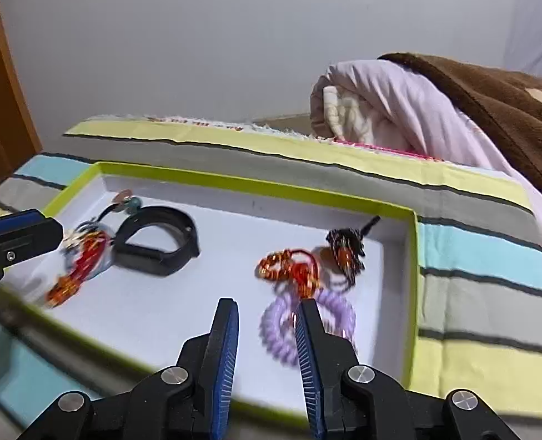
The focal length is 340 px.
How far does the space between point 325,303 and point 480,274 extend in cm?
11.9

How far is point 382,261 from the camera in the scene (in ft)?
0.757

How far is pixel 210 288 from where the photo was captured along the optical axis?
0.220 m

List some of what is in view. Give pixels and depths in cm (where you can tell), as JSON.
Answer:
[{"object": "black wristband", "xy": [159, 241]}, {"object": "purple spiral hair tie", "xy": [334, 310]}, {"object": "red knotted bracelet", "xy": [289, 268]}, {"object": "rolled pink quilt", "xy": [384, 113], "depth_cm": 51.7}, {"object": "dark beaded charm", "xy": [345, 249], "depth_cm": 21.3}]

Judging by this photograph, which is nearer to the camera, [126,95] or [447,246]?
[447,246]

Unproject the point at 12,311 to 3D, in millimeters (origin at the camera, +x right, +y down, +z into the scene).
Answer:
(-199, 70, 201)

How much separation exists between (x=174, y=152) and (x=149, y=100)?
3.208ft

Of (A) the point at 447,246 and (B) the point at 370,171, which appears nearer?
(A) the point at 447,246

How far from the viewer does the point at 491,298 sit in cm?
19.6

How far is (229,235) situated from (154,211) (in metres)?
0.062

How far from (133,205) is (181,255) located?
0.082 metres

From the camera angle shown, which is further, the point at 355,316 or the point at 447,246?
the point at 447,246

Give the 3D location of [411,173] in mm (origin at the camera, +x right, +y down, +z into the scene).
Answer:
(134, -44, 307)

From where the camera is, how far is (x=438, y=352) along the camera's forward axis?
0.176 metres

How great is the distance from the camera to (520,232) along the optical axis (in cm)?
24.1

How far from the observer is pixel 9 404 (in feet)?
0.485

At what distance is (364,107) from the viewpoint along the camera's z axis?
0.548 metres

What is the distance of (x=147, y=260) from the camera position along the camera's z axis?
218 mm
